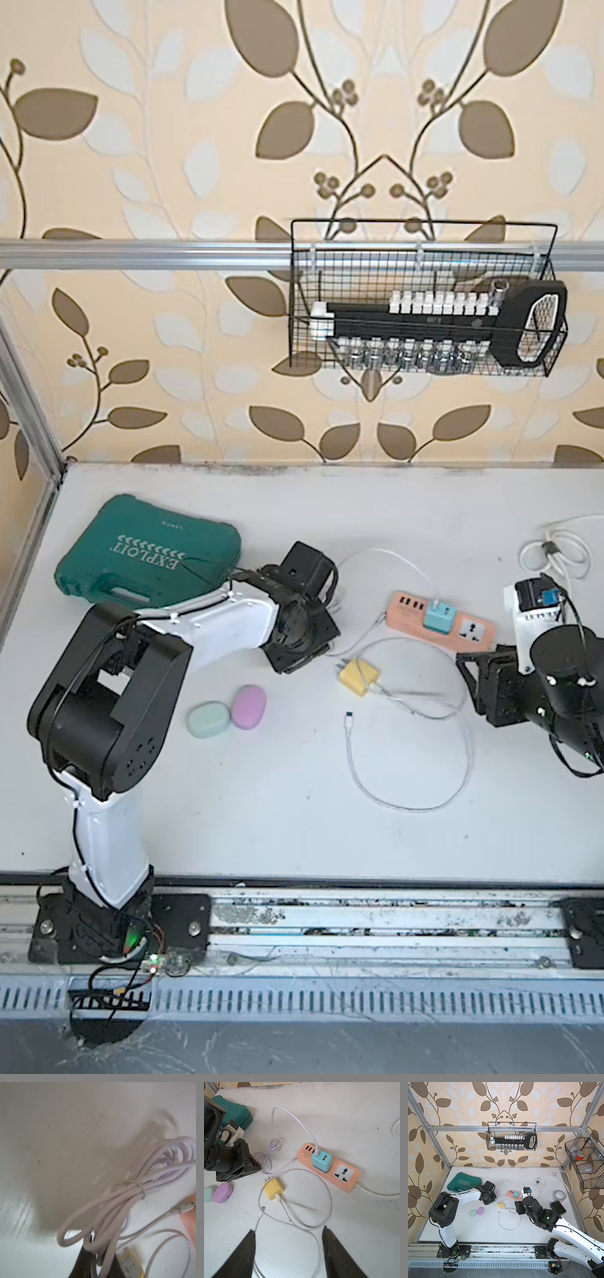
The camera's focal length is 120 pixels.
<question>Where does the boxy yellow charger at x=273, y=1189 sit laterally compared with the fingertips, in m? Answer in a sentence.</question>
<answer>For the fingers to line up with the boxy yellow charger at x=273, y=1189, the hand should shift 0.038 meters left.</answer>
<question>Along the approach direction, how far is the boxy yellow charger at x=273, y=1189 past the fingertips, in m? Answer in a sentence.</question>
<answer>Depth-wise, along the approach, the boxy yellow charger at x=273, y=1189 lies in front of the fingers by 0.204 meters.</answer>
